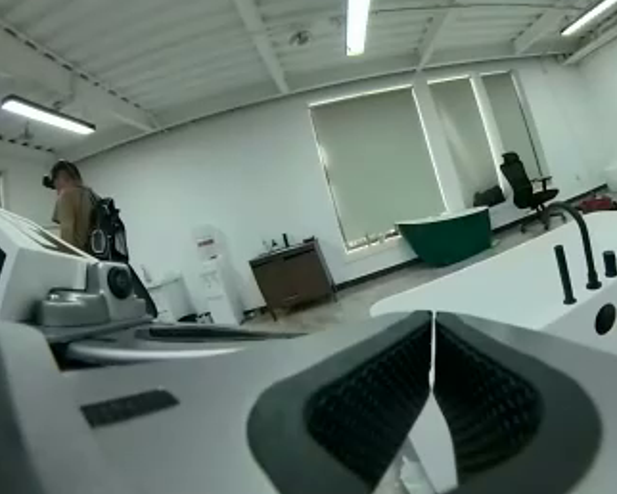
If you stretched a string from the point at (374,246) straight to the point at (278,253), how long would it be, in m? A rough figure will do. Approx. 1.3 meters.
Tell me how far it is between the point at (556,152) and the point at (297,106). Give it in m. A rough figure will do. Approx. 4.3 meters.
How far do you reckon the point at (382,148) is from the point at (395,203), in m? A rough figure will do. Approx. 0.8 meters.
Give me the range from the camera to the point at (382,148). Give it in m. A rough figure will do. Approx. 3.9 meters.
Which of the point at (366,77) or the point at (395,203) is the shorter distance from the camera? The point at (366,77).
